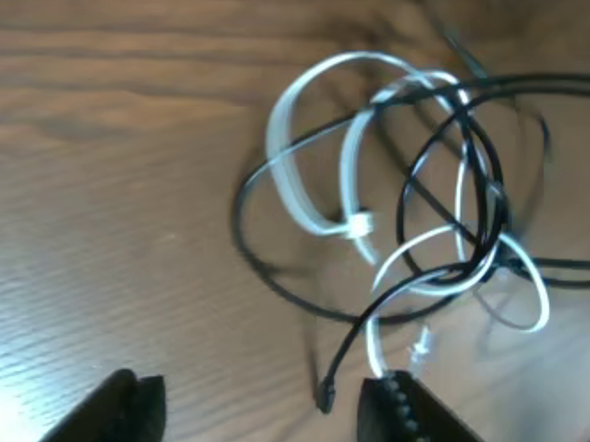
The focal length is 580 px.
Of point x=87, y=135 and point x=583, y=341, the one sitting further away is point x=583, y=341.
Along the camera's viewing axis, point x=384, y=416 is nine centimetres out.
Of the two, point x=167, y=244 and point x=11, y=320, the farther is point x=167, y=244.
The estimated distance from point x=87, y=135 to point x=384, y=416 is twenty centimetres.
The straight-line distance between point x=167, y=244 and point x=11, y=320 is eight centimetres.
